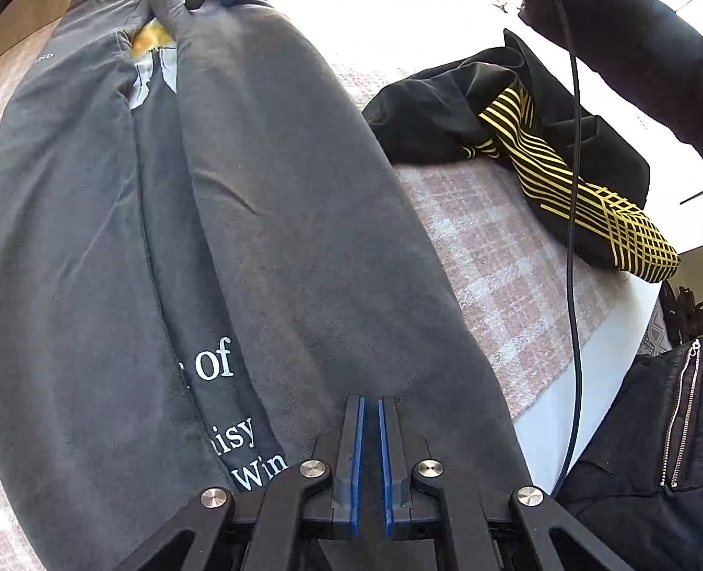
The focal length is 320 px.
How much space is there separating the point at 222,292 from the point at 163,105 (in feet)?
0.43

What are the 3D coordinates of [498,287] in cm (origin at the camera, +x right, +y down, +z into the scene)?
(8.9, 0.0, 18.2)

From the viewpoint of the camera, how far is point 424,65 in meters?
0.26

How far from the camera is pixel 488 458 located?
127 millimetres

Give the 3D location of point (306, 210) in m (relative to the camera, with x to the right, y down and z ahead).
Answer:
(-0.021, -0.035, 0.145)

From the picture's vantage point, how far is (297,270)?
134mm

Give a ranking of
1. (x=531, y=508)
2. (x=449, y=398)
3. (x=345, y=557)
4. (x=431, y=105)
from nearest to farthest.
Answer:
(x=531, y=508)
(x=345, y=557)
(x=449, y=398)
(x=431, y=105)

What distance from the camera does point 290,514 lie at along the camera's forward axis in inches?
2.26

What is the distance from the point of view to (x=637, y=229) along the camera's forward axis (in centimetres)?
18.9

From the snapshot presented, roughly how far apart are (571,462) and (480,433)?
11.4 centimetres

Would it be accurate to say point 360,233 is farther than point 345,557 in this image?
Yes

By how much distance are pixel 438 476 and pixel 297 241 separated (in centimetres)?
10.7

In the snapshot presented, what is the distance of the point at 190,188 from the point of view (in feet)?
0.44

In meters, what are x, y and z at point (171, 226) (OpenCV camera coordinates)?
(-0.082, -0.028, 0.128)

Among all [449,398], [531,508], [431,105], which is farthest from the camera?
[431,105]

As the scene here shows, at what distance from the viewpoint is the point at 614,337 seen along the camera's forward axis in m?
0.22

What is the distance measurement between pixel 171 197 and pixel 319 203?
7.2cm

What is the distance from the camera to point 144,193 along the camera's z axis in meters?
0.13

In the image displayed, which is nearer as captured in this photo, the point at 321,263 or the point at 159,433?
the point at 159,433

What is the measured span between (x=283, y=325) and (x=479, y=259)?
0.12 metres

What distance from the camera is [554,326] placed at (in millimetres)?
189

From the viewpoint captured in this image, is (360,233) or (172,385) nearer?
(172,385)
